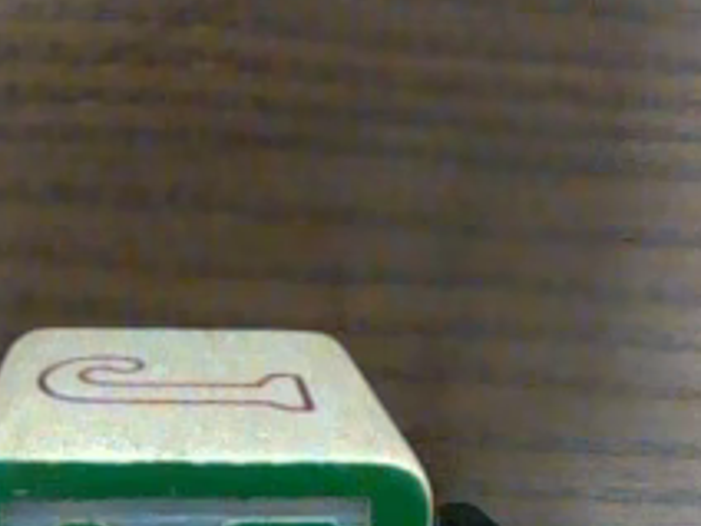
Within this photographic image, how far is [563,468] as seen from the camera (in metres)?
0.10

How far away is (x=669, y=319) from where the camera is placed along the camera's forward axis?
103 mm

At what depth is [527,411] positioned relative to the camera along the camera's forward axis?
10.2 centimetres

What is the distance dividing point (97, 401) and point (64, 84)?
0.03 m

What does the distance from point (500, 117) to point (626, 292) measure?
20 millimetres

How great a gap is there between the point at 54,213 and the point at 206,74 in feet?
0.06

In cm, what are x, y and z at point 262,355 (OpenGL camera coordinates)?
(-0.7, -0.7, -8.8)

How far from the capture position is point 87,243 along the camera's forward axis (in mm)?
91

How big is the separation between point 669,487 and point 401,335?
0.097 feet

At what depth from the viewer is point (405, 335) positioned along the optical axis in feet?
0.32

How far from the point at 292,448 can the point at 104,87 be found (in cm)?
3.7

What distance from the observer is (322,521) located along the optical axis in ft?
0.23

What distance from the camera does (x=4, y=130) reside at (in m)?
0.09

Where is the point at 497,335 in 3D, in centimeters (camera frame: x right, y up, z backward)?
(1.3, -0.6, -10.0)

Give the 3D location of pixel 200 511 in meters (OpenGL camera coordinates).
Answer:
(-0.010, -0.015, -0.067)

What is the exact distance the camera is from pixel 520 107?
0.10m

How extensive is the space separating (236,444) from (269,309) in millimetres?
27

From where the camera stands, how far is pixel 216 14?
0.09 metres
